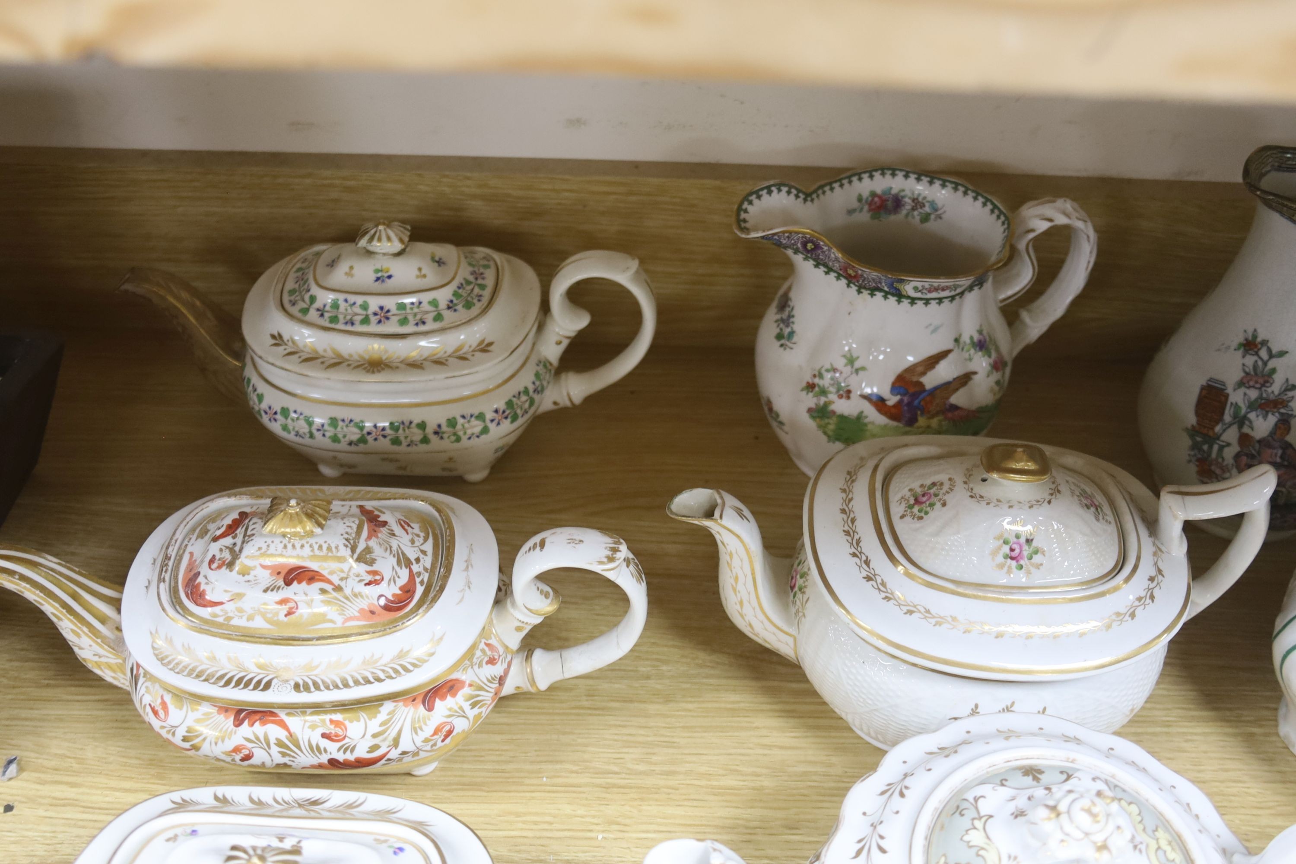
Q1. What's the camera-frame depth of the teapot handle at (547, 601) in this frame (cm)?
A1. 57.0 cm

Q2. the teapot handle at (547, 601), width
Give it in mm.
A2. 60 mm

